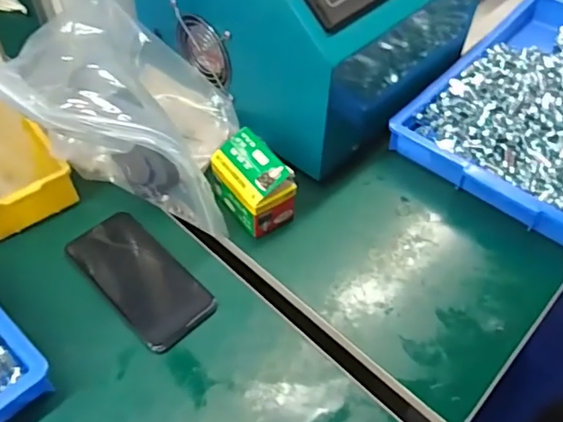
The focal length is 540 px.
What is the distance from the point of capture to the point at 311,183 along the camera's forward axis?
60.4 centimetres

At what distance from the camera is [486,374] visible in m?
0.473

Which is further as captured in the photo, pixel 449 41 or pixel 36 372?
pixel 449 41

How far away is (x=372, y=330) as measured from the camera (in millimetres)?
500

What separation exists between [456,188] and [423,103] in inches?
4.58

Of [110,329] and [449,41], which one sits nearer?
[110,329]

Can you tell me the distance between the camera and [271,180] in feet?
1.707

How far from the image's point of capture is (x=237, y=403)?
45.8 cm

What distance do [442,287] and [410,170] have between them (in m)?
0.157

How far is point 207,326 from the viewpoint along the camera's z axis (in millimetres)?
501

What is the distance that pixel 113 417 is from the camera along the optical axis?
44.1 cm

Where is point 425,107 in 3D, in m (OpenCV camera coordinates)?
(0.175, -0.125, 0.645)

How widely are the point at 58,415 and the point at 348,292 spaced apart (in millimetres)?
272

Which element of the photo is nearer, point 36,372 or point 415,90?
point 36,372

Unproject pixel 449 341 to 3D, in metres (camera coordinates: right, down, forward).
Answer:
(0.156, 0.121, 0.490)

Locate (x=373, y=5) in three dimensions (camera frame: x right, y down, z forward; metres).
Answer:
(0.088, -0.195, 0.509)

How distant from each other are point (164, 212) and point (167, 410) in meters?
0.209

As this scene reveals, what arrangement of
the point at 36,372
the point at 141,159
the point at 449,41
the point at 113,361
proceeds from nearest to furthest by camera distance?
1. the point at 36,372
2. the point at 113,361
3. the point at 141,159
4. the point at 449,41

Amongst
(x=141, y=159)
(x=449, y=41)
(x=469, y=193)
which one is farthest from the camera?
(x=449, y=41)

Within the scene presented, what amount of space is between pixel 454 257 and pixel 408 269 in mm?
56

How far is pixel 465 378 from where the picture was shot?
470mm

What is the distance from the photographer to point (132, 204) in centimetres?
57.5

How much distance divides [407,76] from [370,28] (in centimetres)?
17.7
